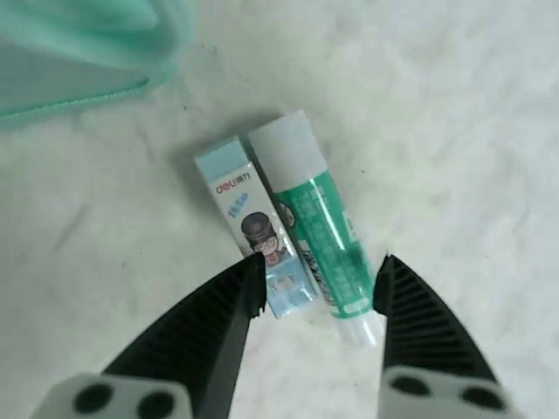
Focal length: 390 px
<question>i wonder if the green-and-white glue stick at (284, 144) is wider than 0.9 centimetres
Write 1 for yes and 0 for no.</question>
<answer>1</answer>
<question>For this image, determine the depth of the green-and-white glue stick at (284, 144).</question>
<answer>About 0.140 metres from the camera.</answer>
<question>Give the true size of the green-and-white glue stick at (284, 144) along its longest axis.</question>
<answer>I make the green-and-white glue stick at (284, 144) about 0.095 metres.</answer>
